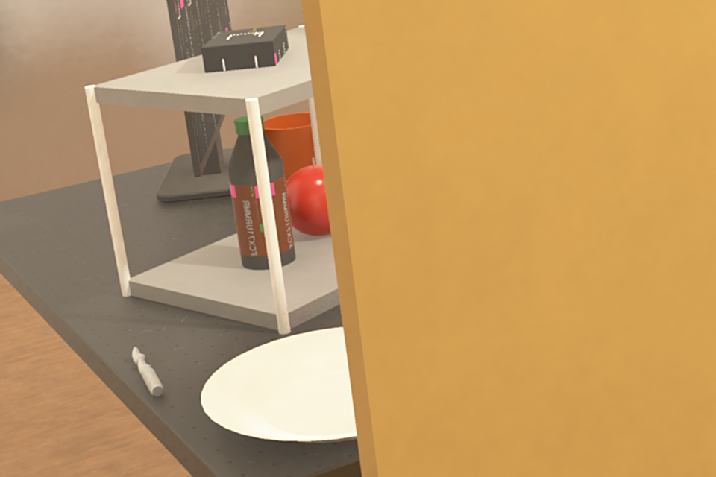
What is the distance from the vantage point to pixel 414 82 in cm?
64.5

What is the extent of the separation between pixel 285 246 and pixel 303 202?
0.067 meters

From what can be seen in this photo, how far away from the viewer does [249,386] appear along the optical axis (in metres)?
1.105

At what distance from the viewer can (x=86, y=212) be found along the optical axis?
1.716m

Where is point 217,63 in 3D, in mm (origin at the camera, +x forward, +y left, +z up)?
(1318, 138, 172)

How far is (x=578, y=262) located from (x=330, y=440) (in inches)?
13.70

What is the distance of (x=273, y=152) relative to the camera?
4.425 ft

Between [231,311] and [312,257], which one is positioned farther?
[312,257]

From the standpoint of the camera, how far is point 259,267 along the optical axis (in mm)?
1367

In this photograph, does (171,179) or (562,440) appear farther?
(171,179)

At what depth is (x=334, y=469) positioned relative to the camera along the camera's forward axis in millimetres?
979

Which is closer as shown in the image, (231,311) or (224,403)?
(224,403)

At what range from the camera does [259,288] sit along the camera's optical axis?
131.7cm

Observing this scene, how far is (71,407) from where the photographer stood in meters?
3.070

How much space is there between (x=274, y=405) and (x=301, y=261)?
1.044 feet

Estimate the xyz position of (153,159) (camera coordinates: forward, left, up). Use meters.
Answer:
(4.638, 0.708, 0.275)

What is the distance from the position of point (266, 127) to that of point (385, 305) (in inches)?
39.00
